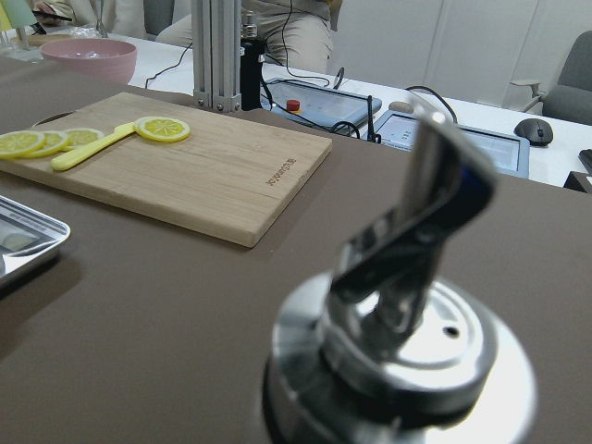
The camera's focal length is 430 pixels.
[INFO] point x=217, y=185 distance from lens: 17in
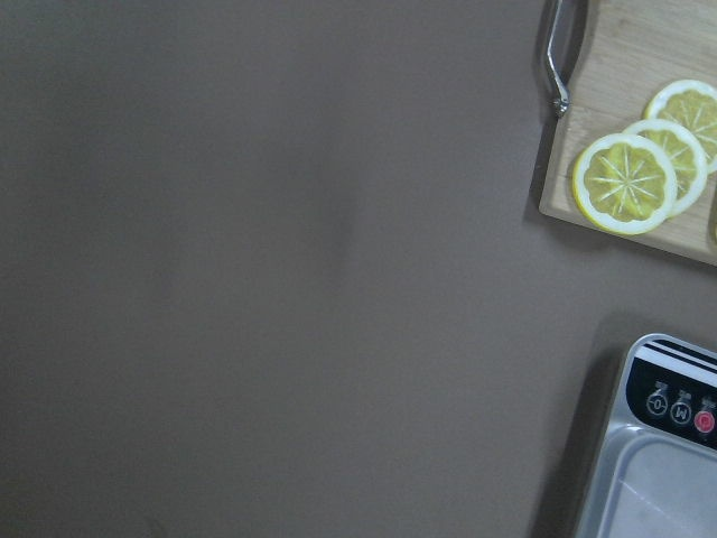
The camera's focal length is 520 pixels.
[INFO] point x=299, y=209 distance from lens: 12in
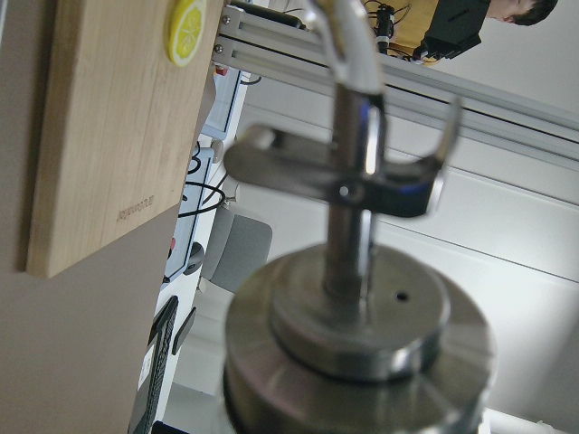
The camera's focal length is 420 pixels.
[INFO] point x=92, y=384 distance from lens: 18in
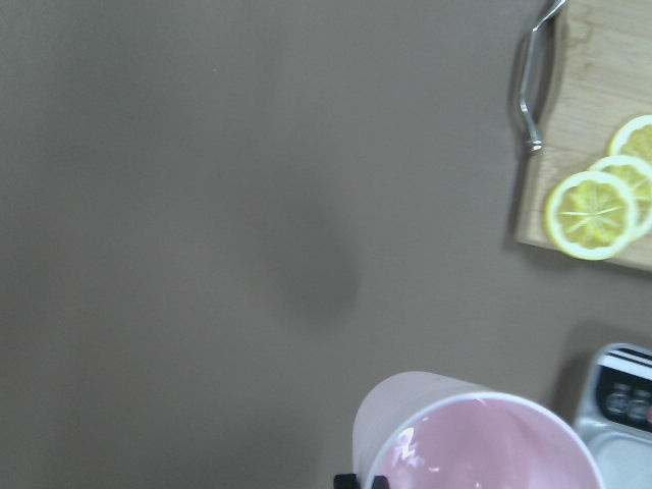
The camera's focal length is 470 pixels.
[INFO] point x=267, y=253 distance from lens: 13in
